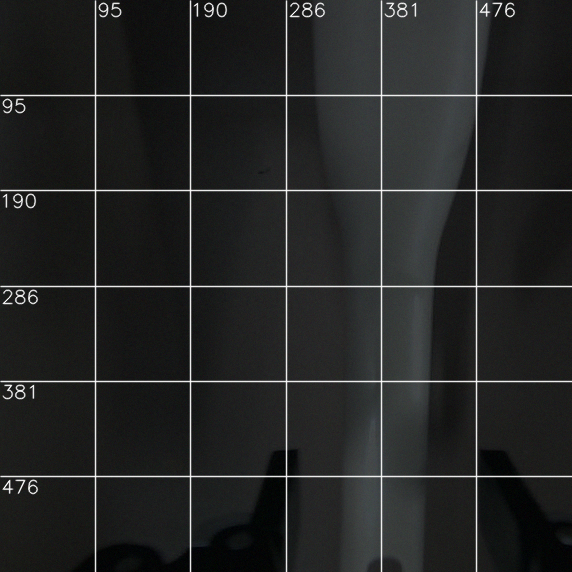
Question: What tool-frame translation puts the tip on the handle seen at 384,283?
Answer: 0.4 centimetres left, 5.6 centimetres up and 0.3 centimetres back, relative to the hand.

